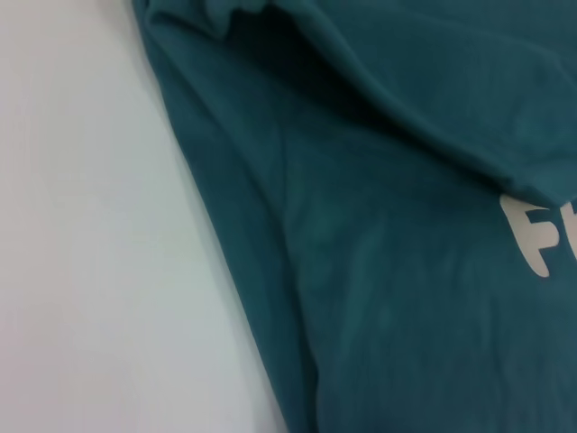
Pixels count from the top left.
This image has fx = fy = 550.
> How far away from the viewer does the spot at pixel <372, 128> sit? (Unit: inches) Answer in JSON.
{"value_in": 10.1}
> What's farther from the viewpoint: the spot at pixel <211, 373> or the spot at pixel <535, 14>? Answer in JSON.
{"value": "spot at pixel <535, 14>"}
> How far back from the lens is the spot at pixel <445, 165>? (Unit: inches) Answer in JSON.
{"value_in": 10.6}
> How far does the spot at pixel <522, 168> lie from the point of view of this shot? (Unit: inches) Answer in JSON.
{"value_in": 11.3}
> Judging by depth only, is the spot at pixel <393, 251> nearer to the viewer than the spot at pixel <129, 229>? Answer in JSON.
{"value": false}
> How distant is the spot at pixel <522, 168> from the spot at pixel <535, 14>? (Unit: inches) Answer in JSON.
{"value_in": 5.0}
> What distance is there between the spot at pixel <129, 229> and the spot at pixel <445, 165>? (Unit: inches) Answer in JSON.
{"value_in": 6.1}
